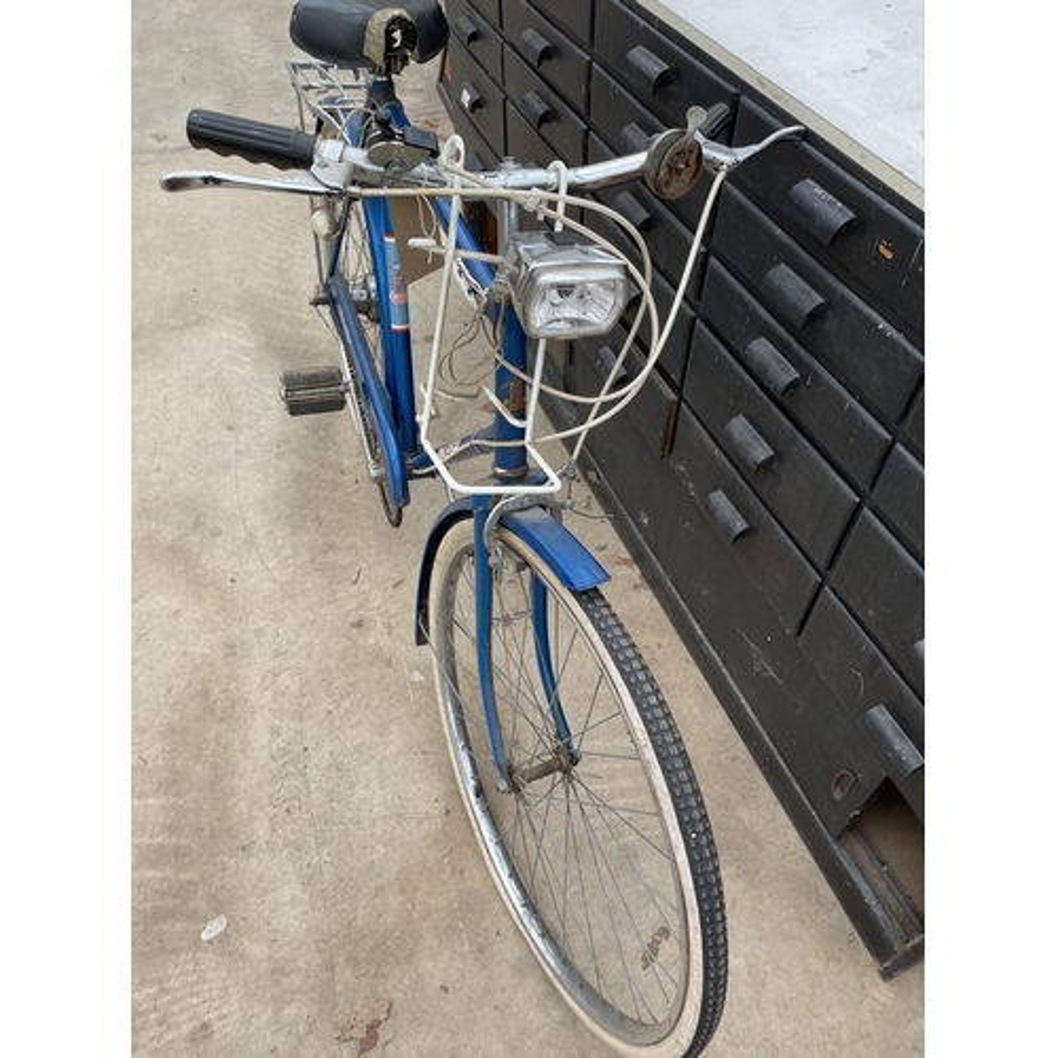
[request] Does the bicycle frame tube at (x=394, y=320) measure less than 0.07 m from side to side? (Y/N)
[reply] Y.
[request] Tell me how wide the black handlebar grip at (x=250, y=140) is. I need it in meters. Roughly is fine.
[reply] ~0.04 m.
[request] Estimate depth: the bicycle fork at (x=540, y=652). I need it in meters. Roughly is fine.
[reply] ~1.36 m.
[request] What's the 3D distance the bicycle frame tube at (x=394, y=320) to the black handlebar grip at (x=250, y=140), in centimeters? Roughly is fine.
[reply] ~41 cm.
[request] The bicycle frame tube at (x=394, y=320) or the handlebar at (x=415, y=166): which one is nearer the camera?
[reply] The handlebar.
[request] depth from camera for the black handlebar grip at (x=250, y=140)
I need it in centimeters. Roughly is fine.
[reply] ~111 cm.
